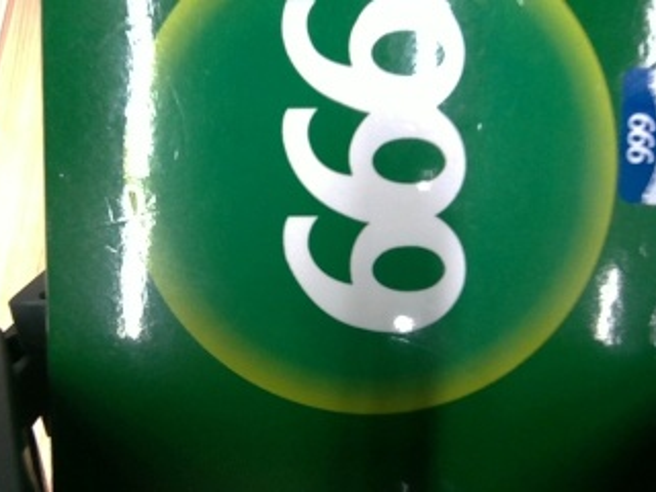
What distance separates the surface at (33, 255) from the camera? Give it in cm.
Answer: Somewhere near 13.9 cm.
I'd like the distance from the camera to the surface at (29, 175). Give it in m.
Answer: The camera is 0.140 m from the surface at (29, 175).
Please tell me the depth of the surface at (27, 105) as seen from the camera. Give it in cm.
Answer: Looks like 14.0 cm.
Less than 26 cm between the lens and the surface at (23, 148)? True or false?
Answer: true
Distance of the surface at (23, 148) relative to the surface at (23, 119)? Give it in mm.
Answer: Estimated: 9 mm.
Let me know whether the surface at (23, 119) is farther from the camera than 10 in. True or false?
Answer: false
